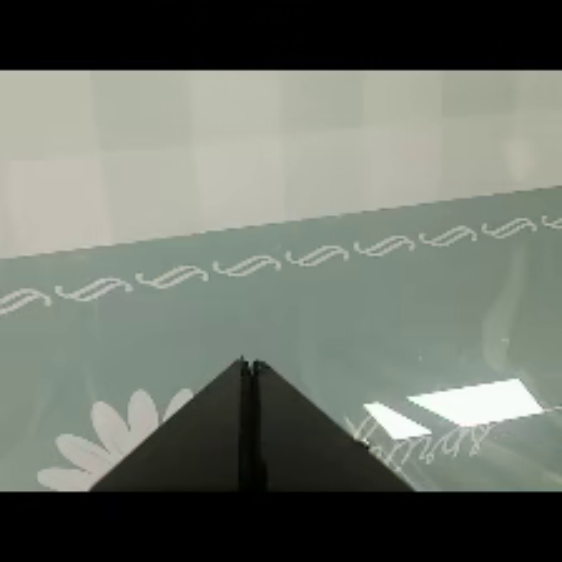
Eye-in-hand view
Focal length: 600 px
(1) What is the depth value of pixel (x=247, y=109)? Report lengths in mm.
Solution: 268 mm
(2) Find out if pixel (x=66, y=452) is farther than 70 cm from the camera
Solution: no
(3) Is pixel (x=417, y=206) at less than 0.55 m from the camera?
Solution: yes
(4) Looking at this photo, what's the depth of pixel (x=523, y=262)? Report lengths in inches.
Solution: 12.9 in
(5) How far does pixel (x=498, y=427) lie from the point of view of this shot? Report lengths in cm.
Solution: 35.9 cm
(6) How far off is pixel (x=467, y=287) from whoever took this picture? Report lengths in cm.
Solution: 32.5 cm
